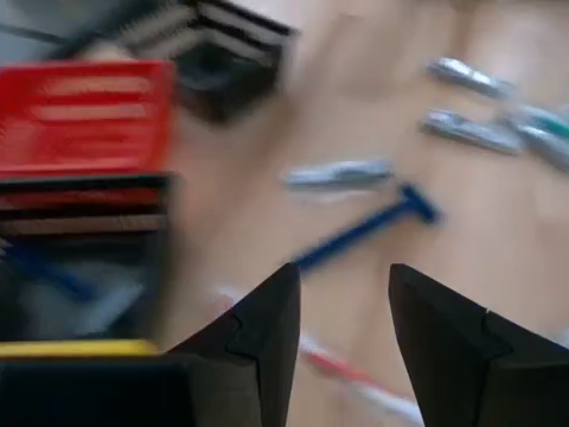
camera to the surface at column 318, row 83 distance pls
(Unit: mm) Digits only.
382
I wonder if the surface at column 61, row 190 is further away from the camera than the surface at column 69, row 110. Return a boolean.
false
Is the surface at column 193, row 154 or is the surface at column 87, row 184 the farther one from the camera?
surface at column 193, row 154
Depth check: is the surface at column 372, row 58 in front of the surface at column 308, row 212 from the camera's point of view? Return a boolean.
false
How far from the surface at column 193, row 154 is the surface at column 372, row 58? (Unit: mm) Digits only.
215
